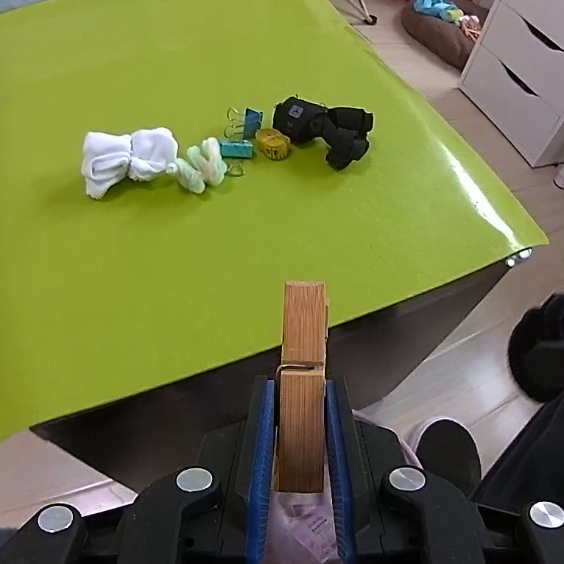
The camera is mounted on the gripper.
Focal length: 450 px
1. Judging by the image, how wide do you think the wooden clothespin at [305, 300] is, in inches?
~0.5 inches
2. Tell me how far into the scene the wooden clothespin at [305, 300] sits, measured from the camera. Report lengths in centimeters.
~12.9 centimeters
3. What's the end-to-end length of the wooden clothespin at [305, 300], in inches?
~2.3 inches
